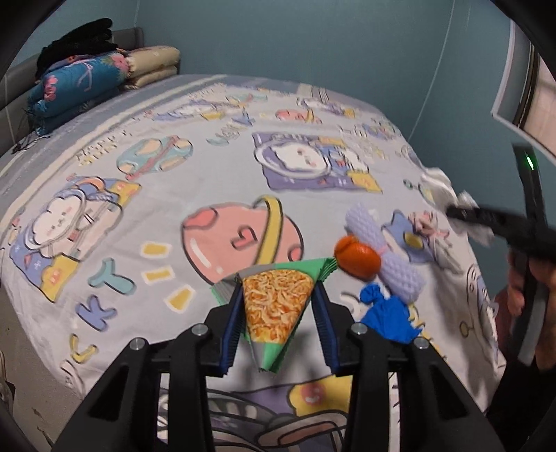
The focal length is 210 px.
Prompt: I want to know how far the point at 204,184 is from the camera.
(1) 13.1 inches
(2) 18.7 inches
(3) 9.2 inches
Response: (1) 13.1 inches

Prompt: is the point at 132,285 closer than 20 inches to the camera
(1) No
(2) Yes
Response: (2) Yes

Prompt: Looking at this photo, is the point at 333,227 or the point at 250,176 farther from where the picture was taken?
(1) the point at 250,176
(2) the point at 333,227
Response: (1) the point at 250,176

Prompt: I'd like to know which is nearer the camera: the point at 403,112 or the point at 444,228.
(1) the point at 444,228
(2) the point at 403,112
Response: (1) the point at 444,228

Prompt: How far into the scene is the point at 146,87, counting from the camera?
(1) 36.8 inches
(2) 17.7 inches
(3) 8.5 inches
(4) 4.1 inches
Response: (1) 36.8 inches

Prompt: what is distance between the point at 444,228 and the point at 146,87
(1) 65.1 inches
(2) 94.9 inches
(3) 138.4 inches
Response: (1) 65.1 inches

